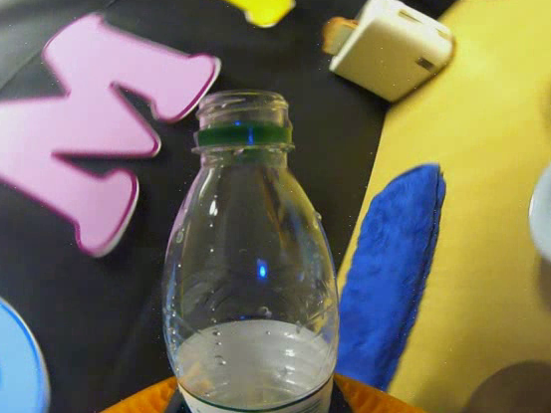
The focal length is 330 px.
- How far back from the lens is the wooden table at x=505, y=334?
- 0.164 meters
- Which lies at the greater depth: the point at x=362, y=291 or the point at x=227, y=408?
- The point at x=362, y=291
- Please determine whether the point at x=333, y=388 is closer to the camera than the point at x=504, y=348. Write 1 for yes and 0 for no.
- 1
- From the point at x=333, y=388, how far is the wooden table at x=505, y=334?
- 0.145 meters
- Is the point at x=314, y=337 farther from the camera than the point at x=468, y=53? Write 1 for yes and 0 for no.
- 0
- What distance is the point at x=1, y=370 from the camera at?
- 0.232 meters
- Work out how far the point at x=227, y=408 is from the point at x=314, y=337.
- 0.039 meters
